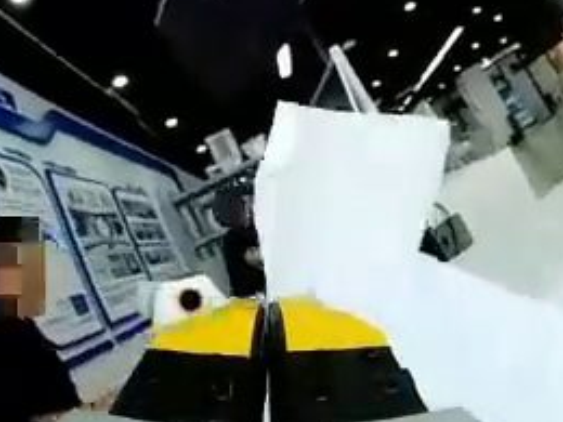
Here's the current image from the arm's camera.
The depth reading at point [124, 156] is 445cm.
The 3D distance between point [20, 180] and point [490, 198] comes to 247cm.
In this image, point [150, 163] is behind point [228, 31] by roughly 425cm.
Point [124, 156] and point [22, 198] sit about 226cm from each other.
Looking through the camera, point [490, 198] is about 194cm away.
